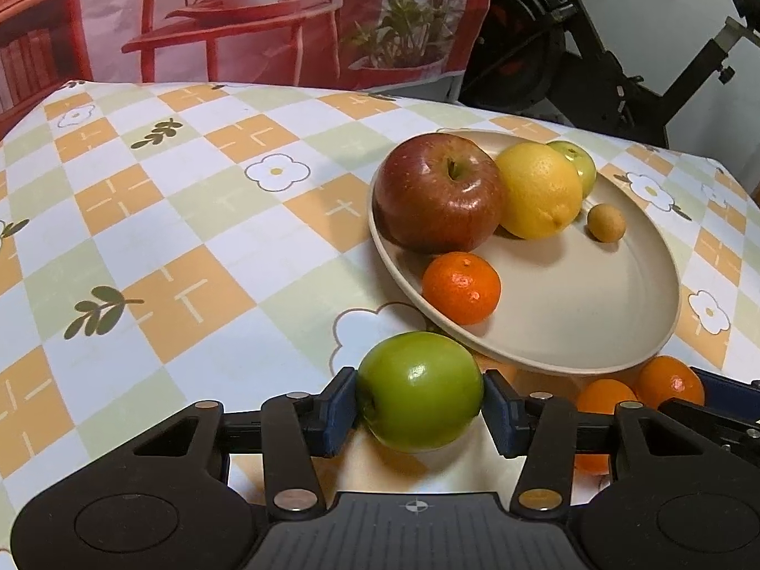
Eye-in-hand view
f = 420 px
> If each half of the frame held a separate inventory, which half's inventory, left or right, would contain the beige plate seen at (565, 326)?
right
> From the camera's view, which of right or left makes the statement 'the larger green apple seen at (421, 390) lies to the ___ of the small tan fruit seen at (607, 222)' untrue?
right
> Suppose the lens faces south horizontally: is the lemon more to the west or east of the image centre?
west
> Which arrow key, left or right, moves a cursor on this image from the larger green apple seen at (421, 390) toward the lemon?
right
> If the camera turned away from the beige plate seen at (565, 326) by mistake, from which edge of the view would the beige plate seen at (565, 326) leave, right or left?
right
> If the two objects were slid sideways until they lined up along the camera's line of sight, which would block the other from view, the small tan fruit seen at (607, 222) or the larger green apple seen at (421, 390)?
the larger green apple
